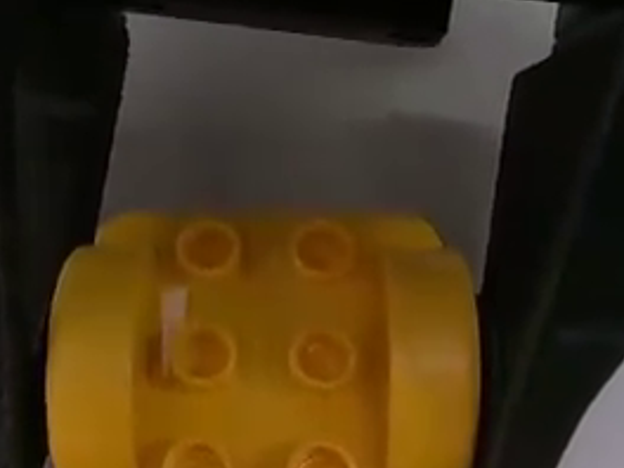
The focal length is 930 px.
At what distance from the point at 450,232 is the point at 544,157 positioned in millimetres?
51

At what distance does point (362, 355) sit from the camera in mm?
109

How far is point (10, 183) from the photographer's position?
0.347 ft

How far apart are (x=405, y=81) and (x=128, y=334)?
0.09m

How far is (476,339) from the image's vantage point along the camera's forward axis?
0.11 m

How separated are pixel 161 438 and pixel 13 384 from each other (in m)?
0.02

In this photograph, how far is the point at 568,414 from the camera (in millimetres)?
108

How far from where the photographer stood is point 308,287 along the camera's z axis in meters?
0.11

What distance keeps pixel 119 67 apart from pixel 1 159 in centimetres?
4.5

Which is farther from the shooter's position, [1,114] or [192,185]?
[192,185]

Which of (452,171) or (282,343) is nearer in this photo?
(282,343)

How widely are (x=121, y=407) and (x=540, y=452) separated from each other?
0.05 meters

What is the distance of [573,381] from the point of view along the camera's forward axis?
106mm

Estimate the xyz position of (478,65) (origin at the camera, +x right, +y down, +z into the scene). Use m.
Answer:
(0.030, -0.031, 0.177)

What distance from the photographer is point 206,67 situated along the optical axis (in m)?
0.17

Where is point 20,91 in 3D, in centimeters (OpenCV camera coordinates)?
(-3.3, -1.6, 10.5)

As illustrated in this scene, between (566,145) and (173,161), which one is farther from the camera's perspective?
(173,161)

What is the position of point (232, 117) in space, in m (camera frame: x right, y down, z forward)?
(-0.015, -0.021, 0.170)

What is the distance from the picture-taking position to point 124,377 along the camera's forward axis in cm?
10.1

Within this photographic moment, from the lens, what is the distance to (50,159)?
0.385 ft
